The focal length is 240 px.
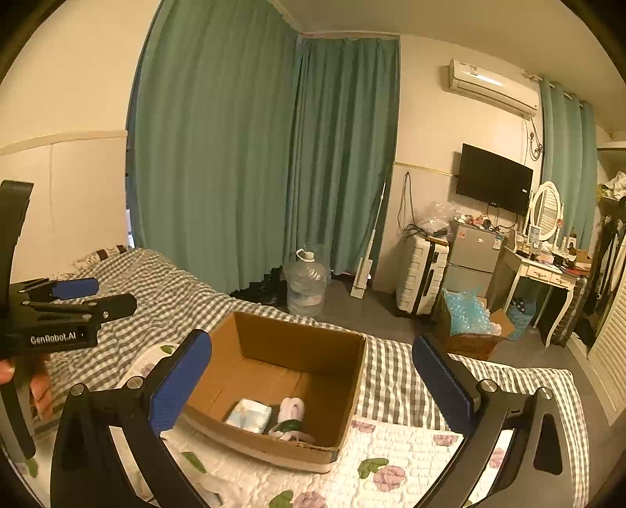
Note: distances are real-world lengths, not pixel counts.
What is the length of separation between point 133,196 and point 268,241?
1334mm

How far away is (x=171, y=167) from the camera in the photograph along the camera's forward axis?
3.105 feet

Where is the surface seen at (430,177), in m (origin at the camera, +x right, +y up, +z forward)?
(0.967, 0.694, 1.719)

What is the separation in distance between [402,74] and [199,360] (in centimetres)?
233.8

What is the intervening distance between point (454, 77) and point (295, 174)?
1.661 meters

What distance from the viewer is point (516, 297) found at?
1504mm

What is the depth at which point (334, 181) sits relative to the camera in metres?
2.043

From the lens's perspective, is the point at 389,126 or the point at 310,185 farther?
the point at 310,185

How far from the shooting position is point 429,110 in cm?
154.1

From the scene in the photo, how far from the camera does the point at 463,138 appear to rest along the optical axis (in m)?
1.505

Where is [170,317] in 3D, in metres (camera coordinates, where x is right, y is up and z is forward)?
(-0.334, -0.129, 0.490)

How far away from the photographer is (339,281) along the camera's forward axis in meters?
2.279

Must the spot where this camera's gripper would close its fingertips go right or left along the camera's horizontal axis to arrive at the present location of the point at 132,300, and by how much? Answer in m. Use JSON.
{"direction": "left", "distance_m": 0.147}

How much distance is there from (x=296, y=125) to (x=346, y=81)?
63.1 cm

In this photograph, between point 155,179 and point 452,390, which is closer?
point 452,390

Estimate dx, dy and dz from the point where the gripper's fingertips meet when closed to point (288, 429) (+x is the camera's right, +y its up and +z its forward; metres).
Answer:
(-0.033, -0.183, 0.133)

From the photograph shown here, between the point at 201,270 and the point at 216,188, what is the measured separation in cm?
49.3

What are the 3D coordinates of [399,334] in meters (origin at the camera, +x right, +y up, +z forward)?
(0.614, -0.510, 1.576)

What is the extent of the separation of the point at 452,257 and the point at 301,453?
1652 mm

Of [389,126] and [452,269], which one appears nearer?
[452,269]

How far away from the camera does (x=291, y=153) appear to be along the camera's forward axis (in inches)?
78.80

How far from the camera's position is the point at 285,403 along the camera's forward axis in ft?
0.993

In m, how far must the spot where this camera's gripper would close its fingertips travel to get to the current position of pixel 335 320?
1.643

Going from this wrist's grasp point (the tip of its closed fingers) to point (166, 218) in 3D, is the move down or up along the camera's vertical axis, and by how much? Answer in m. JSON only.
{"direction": "up", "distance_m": 0.250}

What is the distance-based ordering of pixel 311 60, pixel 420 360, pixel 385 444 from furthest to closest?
pixel 311 60 → pixel 385 444 → pixel 420 360

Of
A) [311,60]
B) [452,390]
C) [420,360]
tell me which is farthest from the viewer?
[311,60]

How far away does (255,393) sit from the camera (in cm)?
34.6
